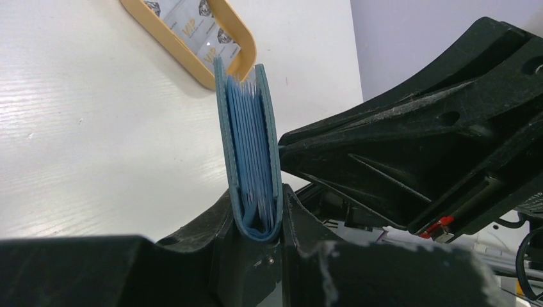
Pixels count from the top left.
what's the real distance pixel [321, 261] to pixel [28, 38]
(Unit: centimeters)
35.8 centimeters or so.
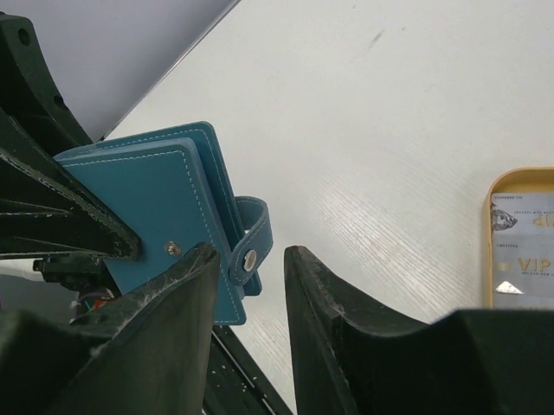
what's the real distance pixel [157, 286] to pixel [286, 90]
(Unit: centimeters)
51.5 centimeters or so.
